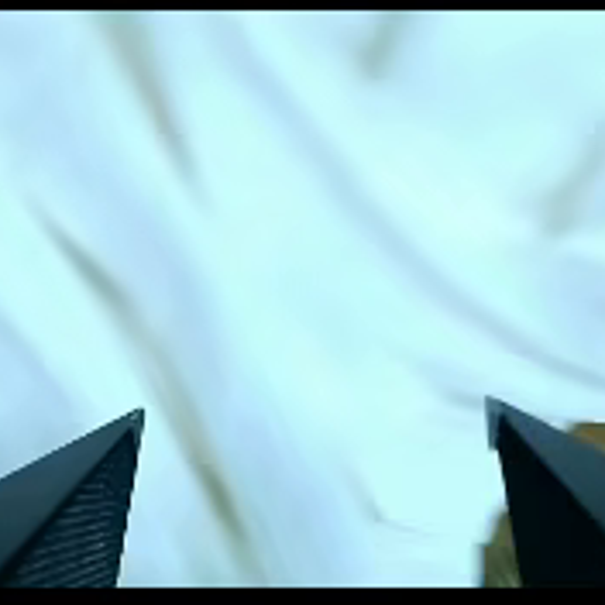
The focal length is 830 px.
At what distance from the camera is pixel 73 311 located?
27.9 cm

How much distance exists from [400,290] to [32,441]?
0.14 metres

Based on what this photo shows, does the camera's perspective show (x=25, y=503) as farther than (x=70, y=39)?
No

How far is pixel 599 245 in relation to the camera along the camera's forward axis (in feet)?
0.95

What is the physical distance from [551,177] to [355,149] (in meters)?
0.07

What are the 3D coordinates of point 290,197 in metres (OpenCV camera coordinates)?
(-0.004, -0.035, 0.279)

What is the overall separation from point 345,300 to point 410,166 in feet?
0.17

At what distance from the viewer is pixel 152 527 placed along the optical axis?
29.0 centimetres

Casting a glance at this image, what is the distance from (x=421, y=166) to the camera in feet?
0.92

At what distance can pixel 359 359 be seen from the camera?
0.29 metres

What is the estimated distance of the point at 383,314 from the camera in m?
0.29

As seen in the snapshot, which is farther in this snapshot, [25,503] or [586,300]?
[586,300]

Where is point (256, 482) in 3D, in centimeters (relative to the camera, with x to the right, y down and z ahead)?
(-1.6, 6.4, 29.0)

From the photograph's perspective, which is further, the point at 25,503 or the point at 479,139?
the point at 479,139

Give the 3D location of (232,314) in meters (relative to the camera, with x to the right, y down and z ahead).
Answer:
(-0.024, 0.004, 0.283)

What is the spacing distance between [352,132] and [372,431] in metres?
0.10

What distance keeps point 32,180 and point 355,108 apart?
11.0 centimetres

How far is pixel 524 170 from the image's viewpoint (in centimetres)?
28.4

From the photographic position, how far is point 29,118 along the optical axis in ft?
0.89

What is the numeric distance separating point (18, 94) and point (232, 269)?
0.09 metres

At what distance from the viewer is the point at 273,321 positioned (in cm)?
28.4
